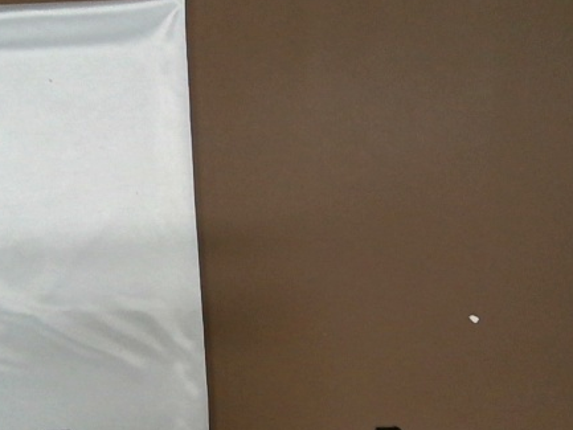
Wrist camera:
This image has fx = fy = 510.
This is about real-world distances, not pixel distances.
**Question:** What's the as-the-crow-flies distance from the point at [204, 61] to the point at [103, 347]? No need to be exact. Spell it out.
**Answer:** three hundred thirty-six millimetres

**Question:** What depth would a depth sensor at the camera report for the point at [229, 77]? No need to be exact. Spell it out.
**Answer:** five hundred forty-seven millimetres

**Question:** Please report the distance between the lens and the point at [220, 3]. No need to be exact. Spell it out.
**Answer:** five hundred forty-one millimetres

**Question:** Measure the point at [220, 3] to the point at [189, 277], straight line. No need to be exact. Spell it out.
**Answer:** two hundred ninety-two millimetres

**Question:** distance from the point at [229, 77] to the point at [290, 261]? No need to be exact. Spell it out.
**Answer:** two hundred seven millimetres

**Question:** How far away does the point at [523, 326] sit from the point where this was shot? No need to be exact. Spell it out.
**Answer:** five hundred seventy-three millimetres

